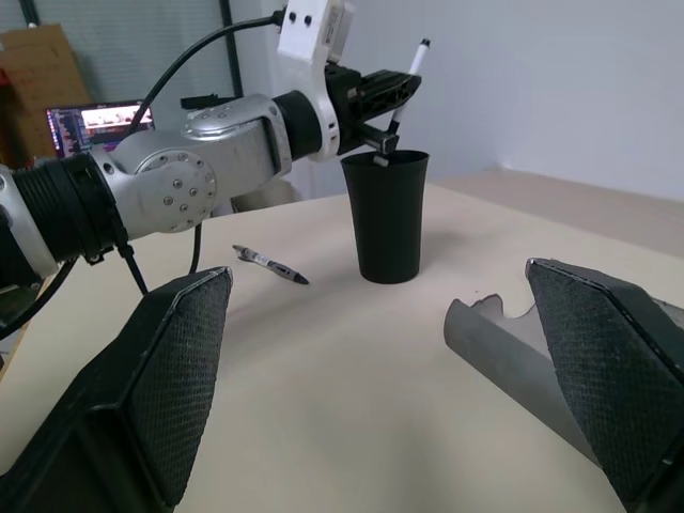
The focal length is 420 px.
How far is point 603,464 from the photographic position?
0.072m

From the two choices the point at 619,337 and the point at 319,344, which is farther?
the point at 319,344

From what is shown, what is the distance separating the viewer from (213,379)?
3.45 inches

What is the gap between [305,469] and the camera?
0.217 meters

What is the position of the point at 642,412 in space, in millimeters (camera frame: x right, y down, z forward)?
(46, 24, 63)

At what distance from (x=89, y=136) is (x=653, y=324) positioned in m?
1.622

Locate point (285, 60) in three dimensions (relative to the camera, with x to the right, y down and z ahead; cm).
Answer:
(-3.7, -13.5, 29.7)

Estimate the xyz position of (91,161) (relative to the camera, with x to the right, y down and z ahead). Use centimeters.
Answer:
(-13.8, -5.0, 23.3)

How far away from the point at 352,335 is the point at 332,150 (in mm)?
142

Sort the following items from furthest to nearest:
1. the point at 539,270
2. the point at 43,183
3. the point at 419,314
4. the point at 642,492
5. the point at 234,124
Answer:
the point at 419,314
the point at 234,124
the point at 43,183
the point at 539,270
the point at 642,492

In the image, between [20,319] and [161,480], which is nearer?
[161,480]

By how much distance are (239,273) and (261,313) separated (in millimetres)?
98

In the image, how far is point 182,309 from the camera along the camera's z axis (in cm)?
7.3

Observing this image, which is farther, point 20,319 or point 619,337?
point 20,319

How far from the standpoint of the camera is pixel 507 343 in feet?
0.827

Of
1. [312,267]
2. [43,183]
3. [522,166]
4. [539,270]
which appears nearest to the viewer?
[539,270]

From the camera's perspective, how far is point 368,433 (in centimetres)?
23.7

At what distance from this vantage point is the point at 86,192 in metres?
0.226

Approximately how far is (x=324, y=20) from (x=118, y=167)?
0.156 metres

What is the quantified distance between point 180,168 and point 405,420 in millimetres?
199

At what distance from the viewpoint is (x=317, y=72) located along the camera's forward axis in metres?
0.283

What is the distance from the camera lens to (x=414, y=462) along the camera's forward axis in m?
0.216

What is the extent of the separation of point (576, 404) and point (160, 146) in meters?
0.242
